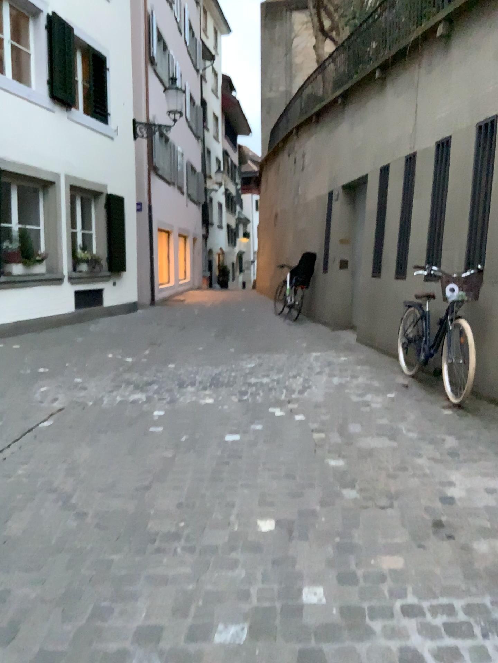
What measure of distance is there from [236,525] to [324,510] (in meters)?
0.47

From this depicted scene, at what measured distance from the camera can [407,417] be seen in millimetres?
4512

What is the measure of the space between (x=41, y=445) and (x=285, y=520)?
2126 mm

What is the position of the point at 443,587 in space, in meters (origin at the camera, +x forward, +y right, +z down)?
(2.17, 0.76, 1.03)

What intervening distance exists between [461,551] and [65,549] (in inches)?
69.8

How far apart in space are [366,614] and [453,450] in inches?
76.4

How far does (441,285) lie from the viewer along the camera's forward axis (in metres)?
4.89

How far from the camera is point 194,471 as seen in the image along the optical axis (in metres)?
3.46

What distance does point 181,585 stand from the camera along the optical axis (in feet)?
7.32

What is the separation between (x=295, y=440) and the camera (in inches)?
158

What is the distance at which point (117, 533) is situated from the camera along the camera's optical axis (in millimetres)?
2676

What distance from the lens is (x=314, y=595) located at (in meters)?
2.14

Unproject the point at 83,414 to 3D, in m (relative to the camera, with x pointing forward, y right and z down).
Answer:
(4.78, -1.42, 0.78)

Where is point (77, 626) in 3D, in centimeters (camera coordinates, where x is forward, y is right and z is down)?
(198, -61, 108)

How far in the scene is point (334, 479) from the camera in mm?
3275

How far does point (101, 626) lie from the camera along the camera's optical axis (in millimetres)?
1981
